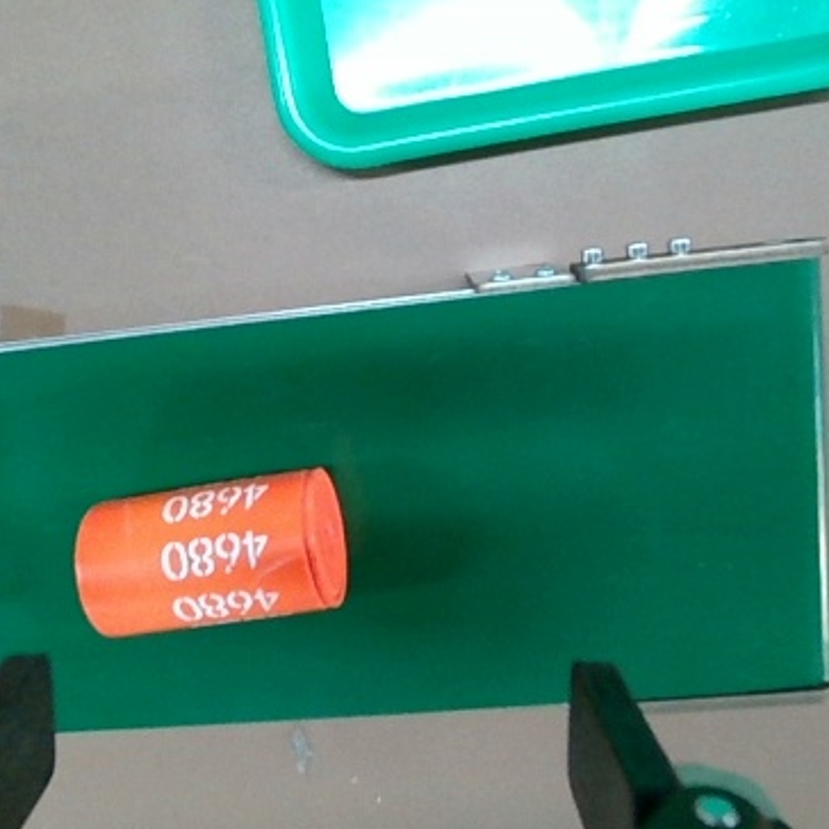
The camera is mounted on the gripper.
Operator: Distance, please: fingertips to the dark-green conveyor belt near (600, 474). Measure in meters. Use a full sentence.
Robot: Distance from the claw tips to the dark-green conveyor belt near (600, 474) is estimated at 0.162 m.
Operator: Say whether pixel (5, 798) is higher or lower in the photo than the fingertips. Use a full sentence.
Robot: In the photo, pixel (5, 798) appears lower than the fingertips.
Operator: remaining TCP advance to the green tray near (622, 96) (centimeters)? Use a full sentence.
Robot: The forward offset of the green tray near (622, 96) from the gripper's fingertips along the tool axis is 17.6 cm.
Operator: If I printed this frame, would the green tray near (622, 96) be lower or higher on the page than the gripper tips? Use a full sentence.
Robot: In the frame, the green tray near (622, 96) appears higher than the gripper tips.
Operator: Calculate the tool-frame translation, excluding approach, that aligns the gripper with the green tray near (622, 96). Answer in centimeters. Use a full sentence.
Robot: To center the green tray near (622, 96) on the tool axis, the gripper moves 10.3 cm right and 13.8 cm up.
